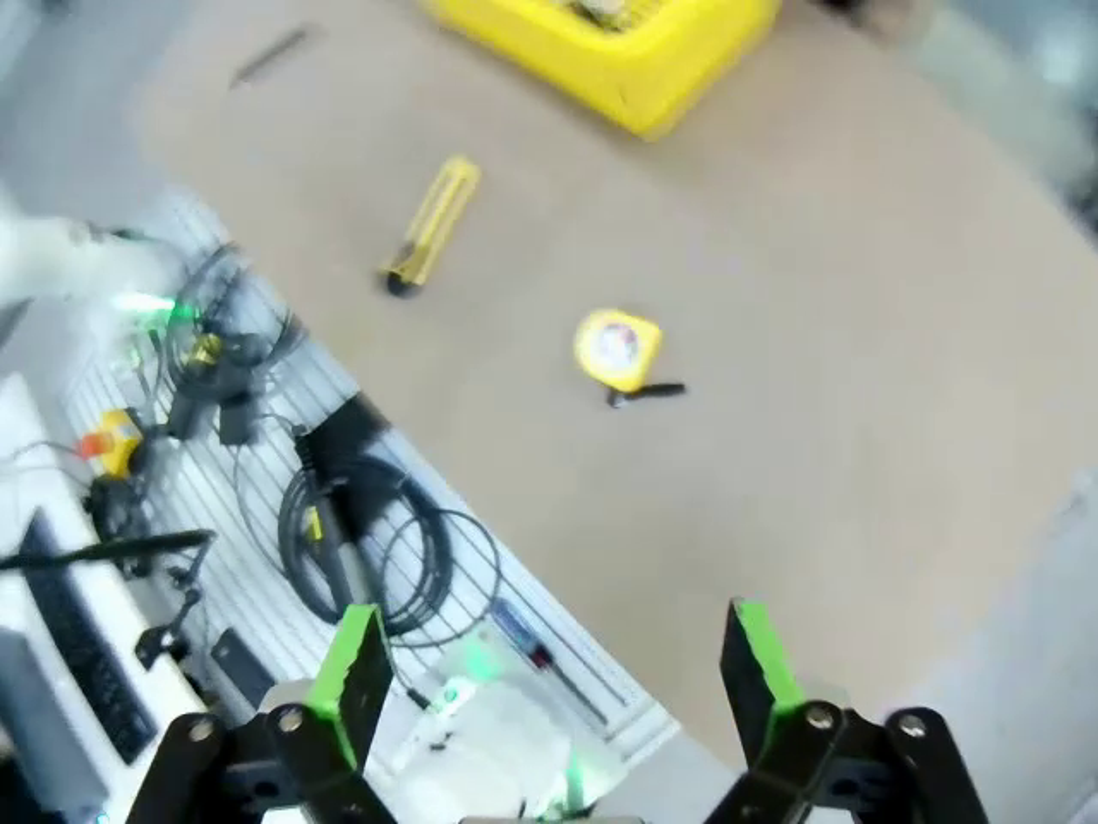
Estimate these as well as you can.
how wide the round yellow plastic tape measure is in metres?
The width across the round yellow plastic tape measure works out to 0.066 m.
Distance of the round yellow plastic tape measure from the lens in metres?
The round yellow plastic tape measure lies at roughly 0.496 m from the camera.
